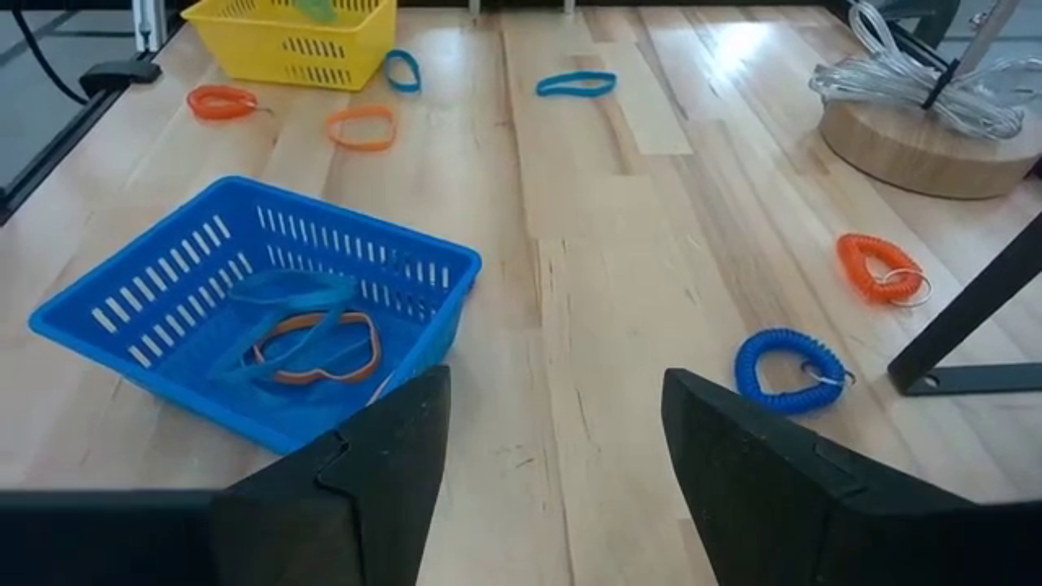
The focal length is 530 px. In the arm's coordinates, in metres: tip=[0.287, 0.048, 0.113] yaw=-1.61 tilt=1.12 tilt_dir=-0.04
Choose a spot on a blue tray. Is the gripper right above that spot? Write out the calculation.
Blue tray: pixel (245, 310)
Going straight down, the gripper lands at: (543, 574)
Offset right in the image ≈ -0.157 m
Offset up in the image ≈ 0.127 m
Image right, in the arm's axes = (cos(yaw), sin(yaw)) = (cos(-1.61), sin(-1.61)) = (-0.039, -0.999)
Image up, in the arm's axes = (-sin(yaw), cos(yaw)) = (0.999, -0.039)
Move = offset right × image right + offset up × image up = -0.157 × (-0.039, -0.999) + 0.127 × (0.999, -0.039) = (0.133, 0.152) m
New position = tip + move = (0.287, 0.048) + (0.133, 0.152) = (0.420, 0.200) m
Length of the move = √(0.133² + 0.152²) = 0.202 m
Lined up (within 0.02 m)? 0.202 ≥ 0.02, so no
